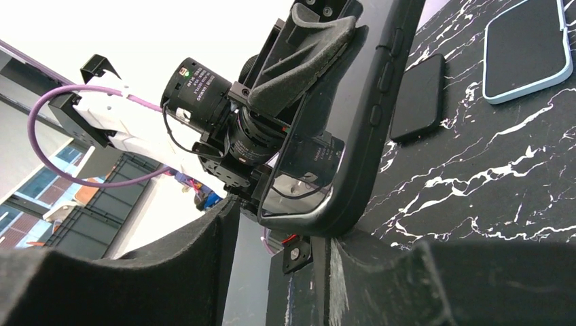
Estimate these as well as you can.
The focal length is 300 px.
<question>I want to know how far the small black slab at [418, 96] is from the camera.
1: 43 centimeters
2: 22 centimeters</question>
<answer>1</answer>
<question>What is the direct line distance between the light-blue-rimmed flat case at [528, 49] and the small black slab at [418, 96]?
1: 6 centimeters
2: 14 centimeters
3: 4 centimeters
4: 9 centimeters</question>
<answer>2</answer>
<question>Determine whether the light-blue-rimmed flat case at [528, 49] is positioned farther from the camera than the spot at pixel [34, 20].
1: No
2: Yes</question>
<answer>1</answer>
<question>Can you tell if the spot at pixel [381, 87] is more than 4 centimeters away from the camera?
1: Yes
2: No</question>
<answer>1</answer>
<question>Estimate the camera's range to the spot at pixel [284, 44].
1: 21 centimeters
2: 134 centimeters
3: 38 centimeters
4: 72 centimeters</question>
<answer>1</answer>
